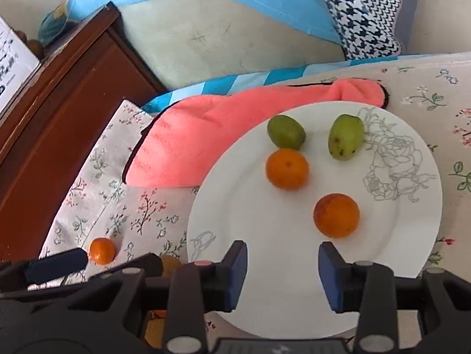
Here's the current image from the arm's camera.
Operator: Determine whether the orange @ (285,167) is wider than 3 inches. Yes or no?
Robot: No.
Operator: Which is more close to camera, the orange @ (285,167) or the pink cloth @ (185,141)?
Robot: It's the orange.
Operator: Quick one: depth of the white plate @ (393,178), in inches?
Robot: It's 9.2 inches away.
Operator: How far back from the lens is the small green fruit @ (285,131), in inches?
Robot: Maybe 11.0 inches.
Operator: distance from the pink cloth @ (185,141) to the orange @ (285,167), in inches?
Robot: The distance is about 5.6 inches.
